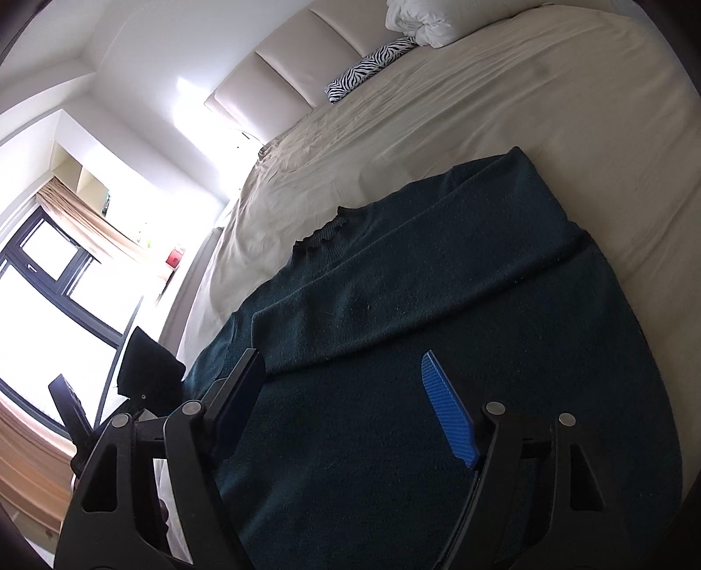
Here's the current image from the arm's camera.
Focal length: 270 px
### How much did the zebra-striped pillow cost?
Can't tell from the photo

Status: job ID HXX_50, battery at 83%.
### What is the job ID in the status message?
The job ID is HXX_50.

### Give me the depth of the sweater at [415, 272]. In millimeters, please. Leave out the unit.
248

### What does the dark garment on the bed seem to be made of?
Knitted fabric

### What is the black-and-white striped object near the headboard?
It is a zebra-print pillow or cushion.

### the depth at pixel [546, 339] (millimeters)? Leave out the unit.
139

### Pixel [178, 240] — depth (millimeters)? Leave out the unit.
2019

